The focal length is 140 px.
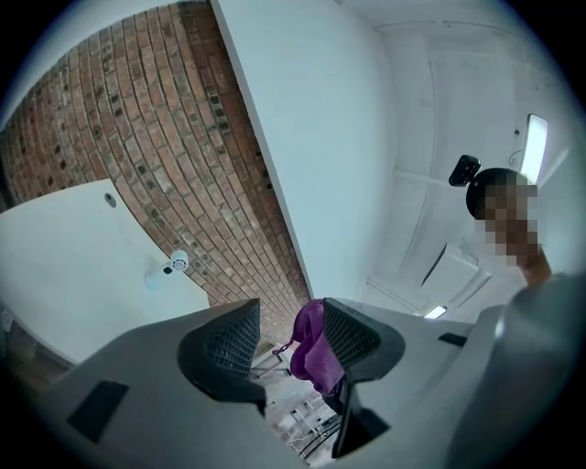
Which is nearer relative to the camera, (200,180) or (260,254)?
(200,180)

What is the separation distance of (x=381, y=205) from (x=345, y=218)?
83.5cm

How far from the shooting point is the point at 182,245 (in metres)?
0.607

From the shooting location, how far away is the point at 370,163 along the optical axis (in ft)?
3.488

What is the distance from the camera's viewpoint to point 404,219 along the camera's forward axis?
5.657ft

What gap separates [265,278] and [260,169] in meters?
0.792

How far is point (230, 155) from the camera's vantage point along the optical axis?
1.944ft

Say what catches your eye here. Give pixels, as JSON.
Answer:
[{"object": "cloth", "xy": [311, 353]}, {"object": "fan", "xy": [168, 270]}]

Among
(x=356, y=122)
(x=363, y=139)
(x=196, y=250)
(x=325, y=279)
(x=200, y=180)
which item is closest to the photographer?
(x=200, y=180)

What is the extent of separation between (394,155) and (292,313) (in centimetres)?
232.1

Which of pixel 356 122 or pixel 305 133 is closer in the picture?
pixel 305 133

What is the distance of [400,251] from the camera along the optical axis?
6.710 ft

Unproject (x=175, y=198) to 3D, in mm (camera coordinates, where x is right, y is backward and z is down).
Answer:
(-528, -516, -160)

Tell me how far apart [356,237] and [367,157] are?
0.830 m

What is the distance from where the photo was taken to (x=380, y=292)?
9.037 feet

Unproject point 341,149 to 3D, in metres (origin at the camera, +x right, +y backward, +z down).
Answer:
(0.335, -0.800, -0.549)

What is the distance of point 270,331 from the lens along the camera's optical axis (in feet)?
4.837

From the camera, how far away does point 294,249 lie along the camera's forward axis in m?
1.132
